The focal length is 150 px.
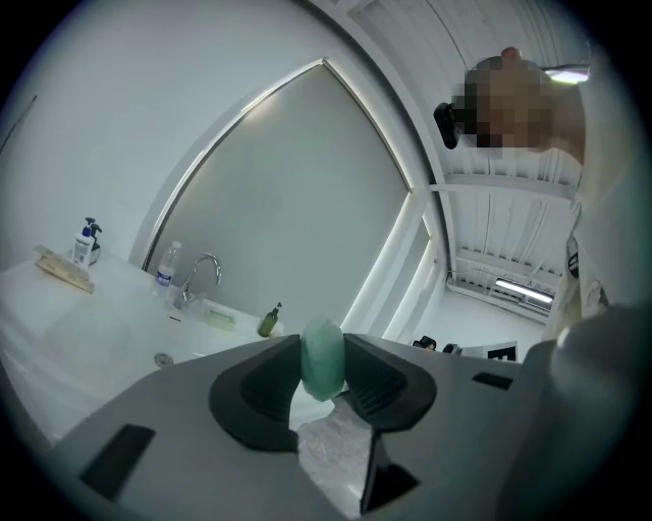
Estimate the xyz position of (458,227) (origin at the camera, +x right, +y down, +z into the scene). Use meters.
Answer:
(2.146, -0.526, 1.976)

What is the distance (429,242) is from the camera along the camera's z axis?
2.15 meters

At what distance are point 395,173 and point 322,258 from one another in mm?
1189

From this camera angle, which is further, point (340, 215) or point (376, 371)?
point (340, 215)

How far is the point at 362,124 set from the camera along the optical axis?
3.324ft

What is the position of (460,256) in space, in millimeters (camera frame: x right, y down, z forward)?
(2517, -60, 2299)

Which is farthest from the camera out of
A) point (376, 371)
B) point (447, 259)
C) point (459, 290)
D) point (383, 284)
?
point (459, 290)

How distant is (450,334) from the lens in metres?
2.83

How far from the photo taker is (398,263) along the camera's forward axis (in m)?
1.44

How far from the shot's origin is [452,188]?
1.34 m

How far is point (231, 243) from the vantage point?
0.74m

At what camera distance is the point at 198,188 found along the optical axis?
1.914 ft

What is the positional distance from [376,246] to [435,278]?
1.94m

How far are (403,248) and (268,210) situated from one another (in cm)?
129.1

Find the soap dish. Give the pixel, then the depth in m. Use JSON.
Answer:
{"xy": [220, 317], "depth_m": 0.535}

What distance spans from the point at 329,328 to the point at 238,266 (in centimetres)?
84.3

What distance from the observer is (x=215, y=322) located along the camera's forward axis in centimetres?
49.7

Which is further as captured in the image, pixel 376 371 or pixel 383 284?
pixel 383 284
